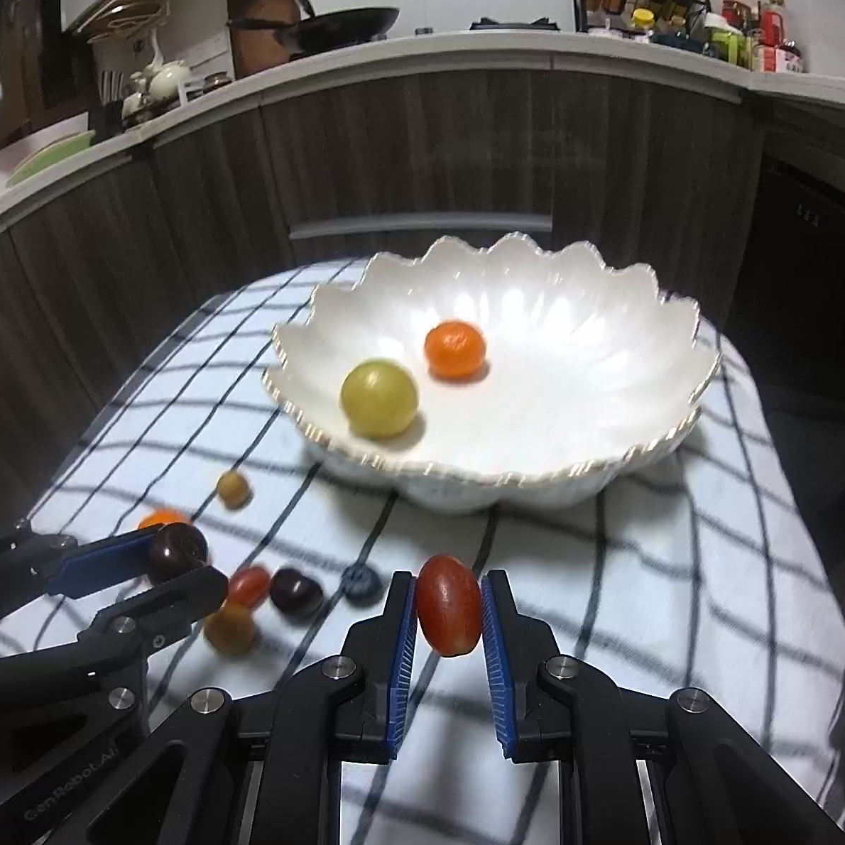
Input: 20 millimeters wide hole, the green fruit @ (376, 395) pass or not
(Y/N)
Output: N
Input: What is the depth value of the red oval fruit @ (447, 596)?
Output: 117 millimeters
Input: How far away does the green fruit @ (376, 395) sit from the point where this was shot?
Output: 248 millimeters
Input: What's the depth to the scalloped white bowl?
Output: 303 millimeters
